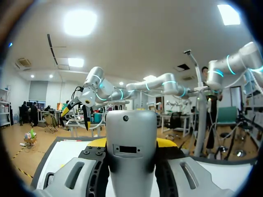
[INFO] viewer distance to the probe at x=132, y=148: 0.2 feet.
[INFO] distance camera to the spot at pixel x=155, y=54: 7.5 feet.
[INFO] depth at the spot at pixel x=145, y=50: 7.0 feet.
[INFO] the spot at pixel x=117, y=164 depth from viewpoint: 0.2 feet.
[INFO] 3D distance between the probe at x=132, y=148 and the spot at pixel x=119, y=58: 9.8 feet.
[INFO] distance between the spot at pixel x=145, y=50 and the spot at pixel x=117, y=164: 8.5 feet.
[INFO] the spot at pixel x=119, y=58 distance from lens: 8.6 feet.
